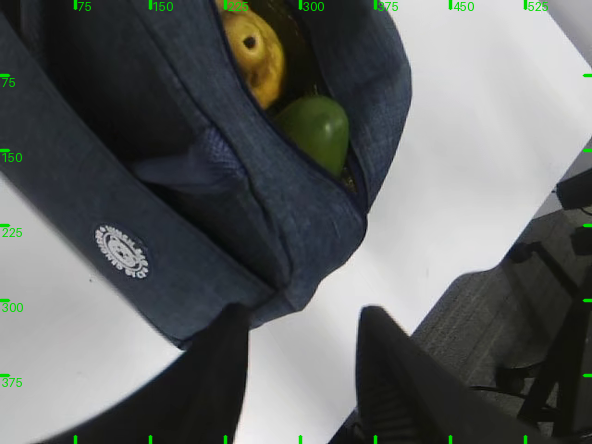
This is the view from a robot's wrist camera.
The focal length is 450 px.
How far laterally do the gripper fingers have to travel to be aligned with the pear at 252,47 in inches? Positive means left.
+0.9
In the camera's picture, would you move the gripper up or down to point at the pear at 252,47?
up
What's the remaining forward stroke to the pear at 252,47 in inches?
4.8
